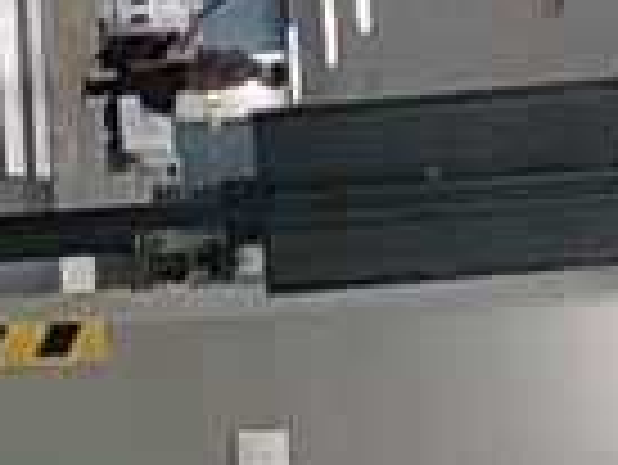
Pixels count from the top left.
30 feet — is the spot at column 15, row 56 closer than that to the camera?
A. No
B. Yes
B.
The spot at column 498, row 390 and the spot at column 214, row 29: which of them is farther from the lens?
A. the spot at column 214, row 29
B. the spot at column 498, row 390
A.
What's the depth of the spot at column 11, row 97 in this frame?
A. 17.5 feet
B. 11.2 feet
A.
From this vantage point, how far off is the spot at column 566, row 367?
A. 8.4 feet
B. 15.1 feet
A.
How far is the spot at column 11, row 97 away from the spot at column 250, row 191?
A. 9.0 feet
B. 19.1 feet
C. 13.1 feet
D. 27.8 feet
C.
